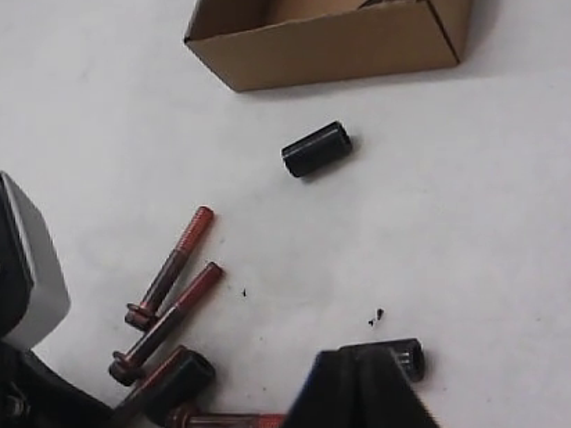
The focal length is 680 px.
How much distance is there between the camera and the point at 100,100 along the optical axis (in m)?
0.476

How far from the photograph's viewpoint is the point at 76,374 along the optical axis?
0.365m

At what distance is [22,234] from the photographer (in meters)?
0.234

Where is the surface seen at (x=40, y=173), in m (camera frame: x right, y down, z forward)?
(-0.159, -0.026, 0.467)

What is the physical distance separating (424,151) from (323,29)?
0.078 metres

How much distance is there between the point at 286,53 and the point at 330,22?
0.038 meters

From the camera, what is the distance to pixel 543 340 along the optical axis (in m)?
0.251

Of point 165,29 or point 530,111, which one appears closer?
point 530,111

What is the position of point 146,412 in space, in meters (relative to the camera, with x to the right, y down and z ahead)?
(-0.062, 0.090, 0.316)

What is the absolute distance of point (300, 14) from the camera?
1.341 feet

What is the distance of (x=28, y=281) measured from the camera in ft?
0.743

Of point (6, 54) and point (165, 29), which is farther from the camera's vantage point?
point (6, 54)

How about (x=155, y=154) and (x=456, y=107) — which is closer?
(x=456, y=107)

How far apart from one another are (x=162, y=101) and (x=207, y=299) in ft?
0.502

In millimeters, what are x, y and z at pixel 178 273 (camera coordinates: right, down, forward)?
(-55, 31, 362)

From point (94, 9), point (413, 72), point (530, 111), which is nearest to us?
point (530, 111)

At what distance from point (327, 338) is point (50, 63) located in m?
0.344

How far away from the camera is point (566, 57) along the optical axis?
0.304 meters

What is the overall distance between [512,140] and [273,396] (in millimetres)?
156

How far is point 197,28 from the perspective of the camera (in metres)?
0.377

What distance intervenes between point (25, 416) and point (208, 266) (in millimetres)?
113

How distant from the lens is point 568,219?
26.8 cm

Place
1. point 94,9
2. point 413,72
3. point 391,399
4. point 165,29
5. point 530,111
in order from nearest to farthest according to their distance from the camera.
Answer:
point 391,399 → point 530,111 → point 413,72 → point 165,29 → point 94,9
